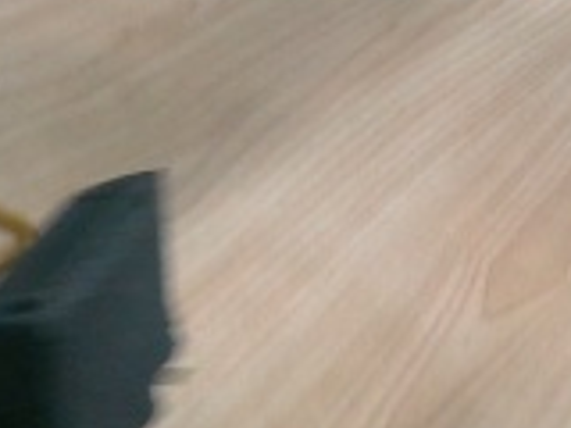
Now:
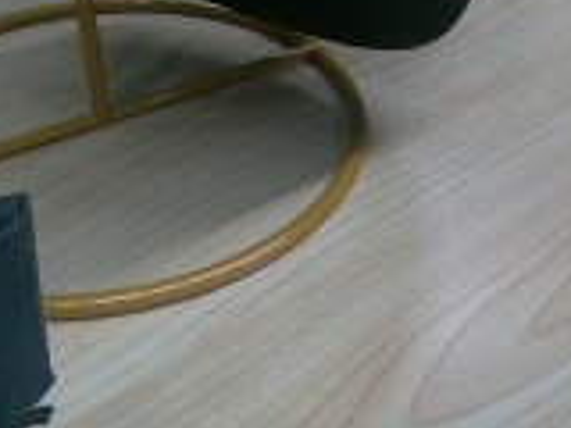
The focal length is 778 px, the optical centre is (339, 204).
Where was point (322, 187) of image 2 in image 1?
out of view
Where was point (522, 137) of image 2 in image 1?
[260, 328]
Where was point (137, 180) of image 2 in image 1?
out of view
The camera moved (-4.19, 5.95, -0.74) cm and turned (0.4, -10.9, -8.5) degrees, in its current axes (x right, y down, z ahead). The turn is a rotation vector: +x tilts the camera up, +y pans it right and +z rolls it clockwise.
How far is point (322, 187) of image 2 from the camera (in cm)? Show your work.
In image 1: out of view, so can't triangulate
Estimated depth ≈ 22.0 cm
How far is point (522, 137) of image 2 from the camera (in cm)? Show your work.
In image 1: (260, 328)
Lens distortion: small
Corrected for the turn = (260, 328) rotated by (-0.4, 10.9, 8.5) degrees = (390, 331)
Shift in y = 331 − 137 = 194 px
Pixels from centre = 331 − 204 = 127 px
Depth = (focal length × move down − pixels from centre × move ahead) ÷ shift = (778 × 5.95 − 127 × (-0.74)) ÷ 194 = (4629.1 − (-93.98)) ÷ 194 = 4723.08 ÷ 194 = 24.3 cm
